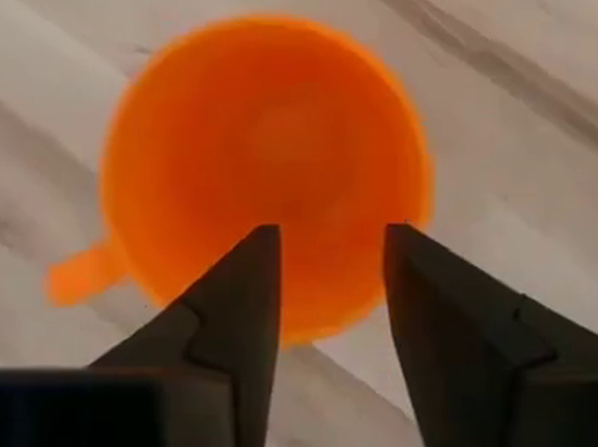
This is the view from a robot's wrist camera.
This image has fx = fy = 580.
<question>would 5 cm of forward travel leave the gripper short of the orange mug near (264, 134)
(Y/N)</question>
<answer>Y.</answer>
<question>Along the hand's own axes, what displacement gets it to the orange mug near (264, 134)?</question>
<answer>Left by 0.8 in, then down by 0.9 in, then forward by 4.9 in.</answer>
